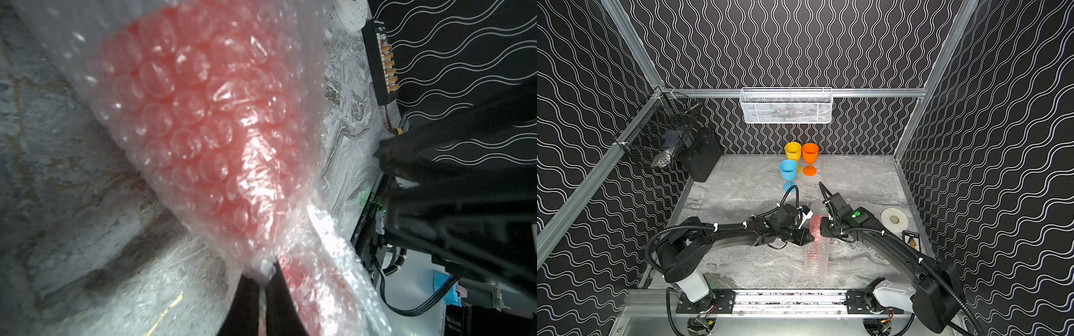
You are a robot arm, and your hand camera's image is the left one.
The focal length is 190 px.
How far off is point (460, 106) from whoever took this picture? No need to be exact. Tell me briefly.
The depth of point (460, 106) is 40 cm.
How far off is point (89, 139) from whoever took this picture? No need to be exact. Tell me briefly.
The depth of point (89, 139) is 10 cm.
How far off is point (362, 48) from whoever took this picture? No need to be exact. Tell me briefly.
The depth of point (362, 48) is 33 cm.
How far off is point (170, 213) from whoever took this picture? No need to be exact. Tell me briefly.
The depth of point (170, 213) is 12 cm.
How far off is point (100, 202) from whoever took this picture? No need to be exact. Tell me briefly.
The depth of point (100, 202) is 10 cm.
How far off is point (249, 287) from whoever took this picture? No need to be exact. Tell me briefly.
The depth of point (249, 287) is 7 cm.
